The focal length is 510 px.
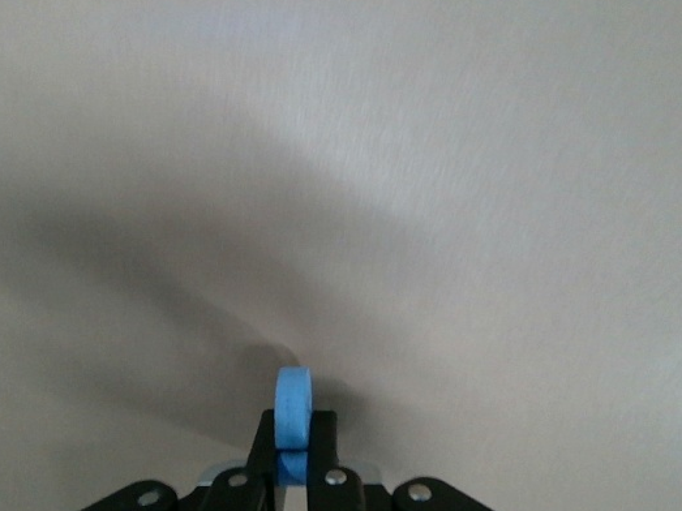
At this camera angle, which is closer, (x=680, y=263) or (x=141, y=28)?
(x=141, y=28)

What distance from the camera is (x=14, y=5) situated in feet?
0.427

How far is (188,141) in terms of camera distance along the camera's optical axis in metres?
0.140

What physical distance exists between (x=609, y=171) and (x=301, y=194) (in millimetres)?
95

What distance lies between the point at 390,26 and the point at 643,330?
0.125 meters

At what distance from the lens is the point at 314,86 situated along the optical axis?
0.142 meters

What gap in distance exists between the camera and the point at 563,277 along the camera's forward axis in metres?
0.159

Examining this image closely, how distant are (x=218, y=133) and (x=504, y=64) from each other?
3.33 inches

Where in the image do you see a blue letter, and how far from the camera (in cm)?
(291, 415), 13.7 cm

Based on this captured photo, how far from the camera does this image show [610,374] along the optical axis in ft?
0.546

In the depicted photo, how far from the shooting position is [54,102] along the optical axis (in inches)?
5.31

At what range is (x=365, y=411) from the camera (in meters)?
0.159

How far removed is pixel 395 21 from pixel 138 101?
75 mm

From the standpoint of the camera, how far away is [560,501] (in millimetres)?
172

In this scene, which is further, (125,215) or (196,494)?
(125,215)

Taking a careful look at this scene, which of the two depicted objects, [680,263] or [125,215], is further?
[680,263]

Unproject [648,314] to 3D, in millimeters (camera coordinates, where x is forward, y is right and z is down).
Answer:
(165, 100, 19)

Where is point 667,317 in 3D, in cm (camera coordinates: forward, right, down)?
(16.5, 10.7, 2.0)
